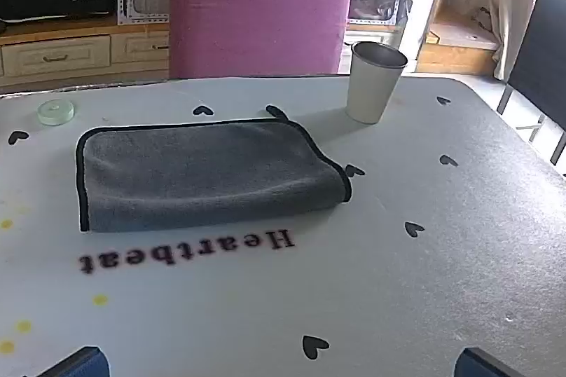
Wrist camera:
### Across, is the paper cup seen at (378, 65) bigger than 3 inches? (yes/no)
No

### Let me know the depth of the paper cup seen at (378, 65). Use inches. Tell me briefly.
Approximately 26.9 inches.

### Based on this photo, what's the distance between the grey towel seen at (183, 176) and the paper cup seen at (378, 65)? Use inches. Tell me briefly.
Roughly 12.2 inches.

